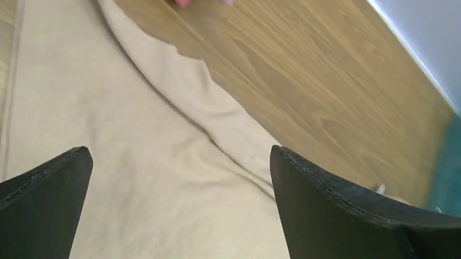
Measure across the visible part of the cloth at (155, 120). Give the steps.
True span ≈ 26.7 cm
Edges: (3, 120), (255, 120)
Apparent span = 255 - 3 = 252 px
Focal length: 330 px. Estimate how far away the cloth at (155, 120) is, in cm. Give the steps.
Depth = focal length * true span / apparent span = 330 * 26.7 / 252 = 35.0 cm
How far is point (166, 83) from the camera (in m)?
0.35
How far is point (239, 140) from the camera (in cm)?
39.2
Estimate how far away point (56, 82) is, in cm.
29.3
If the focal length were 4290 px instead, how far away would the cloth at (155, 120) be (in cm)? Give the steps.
Depth = focal length * true span / apparent span = 4290 * 26.7 / 252 = 454.5 cm
